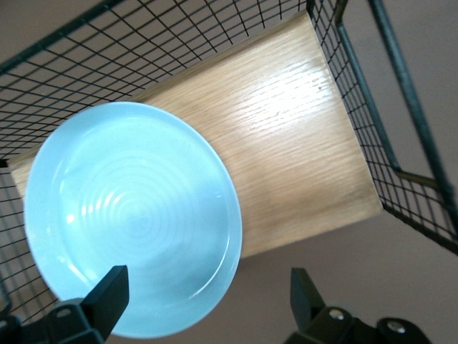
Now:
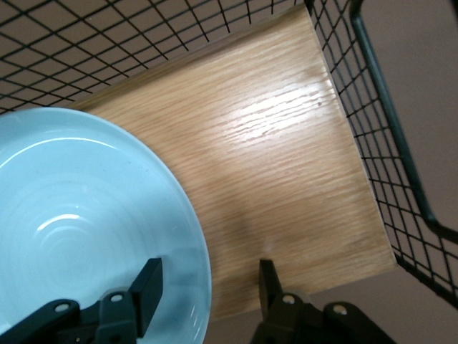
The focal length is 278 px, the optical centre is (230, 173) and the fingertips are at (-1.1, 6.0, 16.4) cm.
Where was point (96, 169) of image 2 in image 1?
[151, 146]
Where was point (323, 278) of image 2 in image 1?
[326, 222]
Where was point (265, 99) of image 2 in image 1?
[277, 87]
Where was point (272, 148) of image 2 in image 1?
[284, 124]
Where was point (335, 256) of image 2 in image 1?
[335, 205]
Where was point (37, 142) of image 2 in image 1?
[106, 129]
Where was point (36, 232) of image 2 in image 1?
[108, 196]
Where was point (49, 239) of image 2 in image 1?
[119, 201]
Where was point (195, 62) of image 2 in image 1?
[222, 61]
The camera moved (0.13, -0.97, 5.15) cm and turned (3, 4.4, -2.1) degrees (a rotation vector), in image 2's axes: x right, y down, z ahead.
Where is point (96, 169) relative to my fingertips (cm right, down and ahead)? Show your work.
In image 1: (151, 146)
Lens distortion: small
With the camera's turn undone = (151, 146) rotated by (-3, -4.4, 2.1) degrees = (129, 157)
Parallax in x = 129 − 96 = 33 px
Pixels from centre = 129 − 230 = -101 px
Depth = (focal length × move right − pixels from centre × move ahead) / parallax = (278 × 0.13 − (-101) × 5.15) / 33 = (36.14 − (-520.15)) / 33 = 556.29 / 33 = 16.9 cm
Right of the camera = (x − centre x) × depth / focal length = (96 − 230) × 16.9 / 278 = -8.1 cm
Down from the camera = (y − centre y) × depth / focal length = (169 − 173) × 16.9 / 278 = -0.2 cm
From the fingertips = (right, down, depth) − fingertips = (-8.1, -0.2, 16.9) − (-1.1, 6.0, 16.4) = (-7.0, -6.2, 0.5) cm
Between the fingers? no
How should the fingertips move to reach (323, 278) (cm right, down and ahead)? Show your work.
In image 1: (326, 222)
Lens distortion: small
With the camera's turn undone = (326, 222) rotated by (-3, -4.4, 2.1) degrees = (301, 239)
Parallax in y = 239 − 278 = -39 px
Pixels from centre = 239 − 173 = 66 px
Depth = (focal length × move down − pixels from centre × move ahead) / parallax = (278 × (-0.97) − 66 × 5.15) / (-39) = (-269.66 − 339.9) / (-39) = -609.56 / (-39) = 15.6 cm
Right of the camera = (x − centre x) × depth / focal length = (323 − 230) × 15.6 / 278 = 5.2 cm
Down from the camera = (y − centre y) × depth / focal length = (278 − 173) × 15.6 / 278 = 5.9 cm
From the fingertips = (right, down, depth) − fingertips = (5.2, 5.9, 15.6) − (-1.1, 6.0, 16.4) = (6.3, -0.1, -0.8) cm
Between the fingers? no
